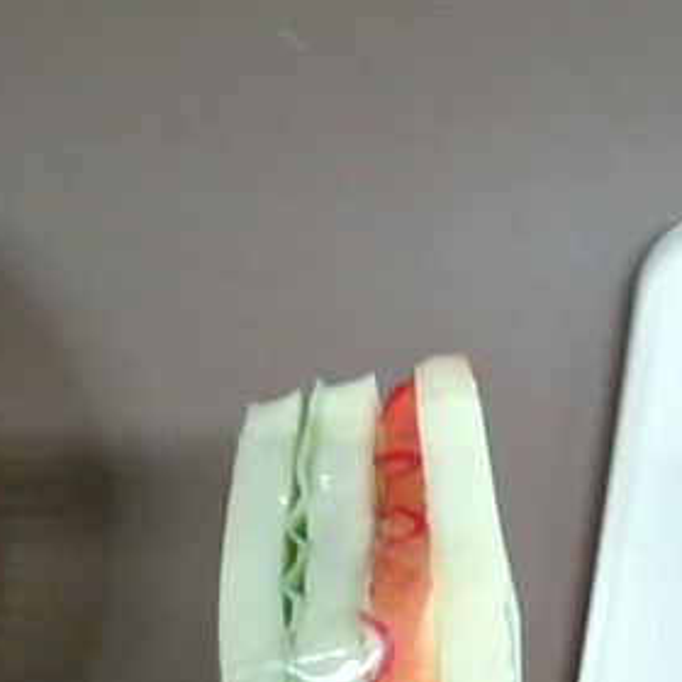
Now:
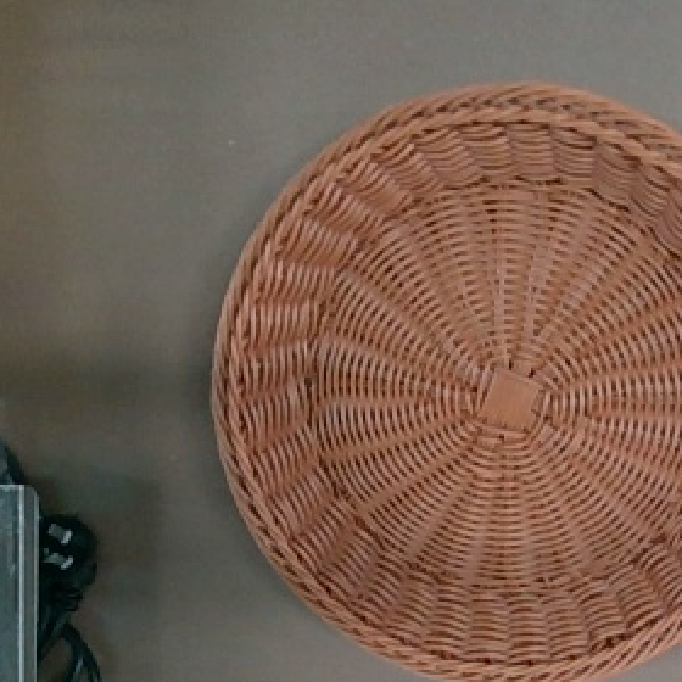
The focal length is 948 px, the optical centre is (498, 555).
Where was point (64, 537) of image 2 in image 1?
out of view
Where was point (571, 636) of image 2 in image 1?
out of view
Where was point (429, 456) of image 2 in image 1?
out of view
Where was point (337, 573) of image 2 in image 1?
out of view
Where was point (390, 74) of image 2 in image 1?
out of view
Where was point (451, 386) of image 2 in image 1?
out of view
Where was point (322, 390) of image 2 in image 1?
out of view
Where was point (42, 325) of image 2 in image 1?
out of view
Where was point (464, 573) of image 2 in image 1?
out of view
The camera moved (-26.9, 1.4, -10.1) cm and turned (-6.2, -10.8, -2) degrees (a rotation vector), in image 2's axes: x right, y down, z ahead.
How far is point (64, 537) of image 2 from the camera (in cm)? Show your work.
Match in image 1: out of view, so can't triangulate
Estimated depth ≈ 53.0 cm
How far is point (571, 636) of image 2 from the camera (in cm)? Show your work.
Match in image 1: out of view, so can't triangulate
Estimated depth ≈ 50.8 cm
